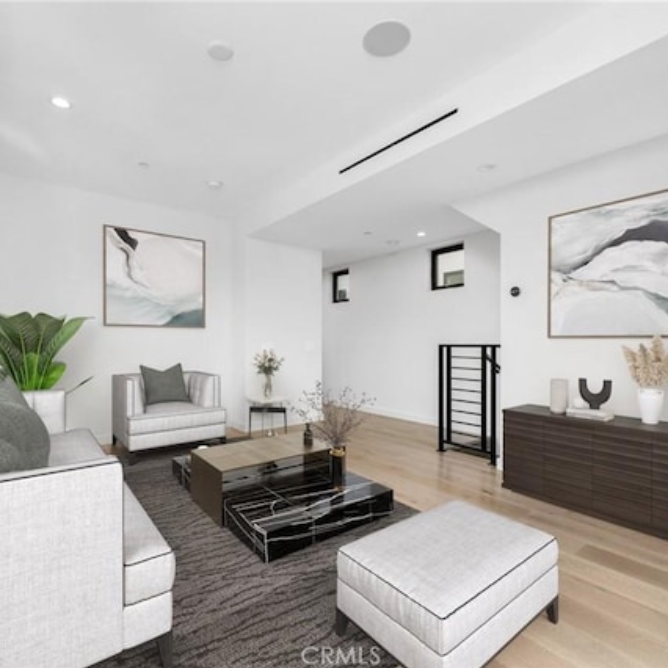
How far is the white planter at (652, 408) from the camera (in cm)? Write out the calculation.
Edge pixels: (651, 388), (651, 425)
Real size ≈ 24.4 cm
Size in the image = 425 - 388 = 37 px
Focal length ≈ 410 px
Depth = focal length × real size / size in the image = 410 × 24.4 / 37 = 270.4 cm
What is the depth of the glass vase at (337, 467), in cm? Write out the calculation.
Edge pixels: (338, 446), (338, 487)
Real size ≈ 28.5 cm
Size in the image = 487 - 446 = 41 px
Depth = focal length × real size / size in the image = 410 × 28.5 / 41 = 285.0 cm
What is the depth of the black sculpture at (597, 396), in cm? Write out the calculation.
Edge pixels: (577, 389), (612, 389)
Real size ≈ 24.8 cm
Size in the image = 612 - 577 = 35 px
Depth = focal length × real size / size in the image = 410 × 24.8 / 35 = 290.5 cm
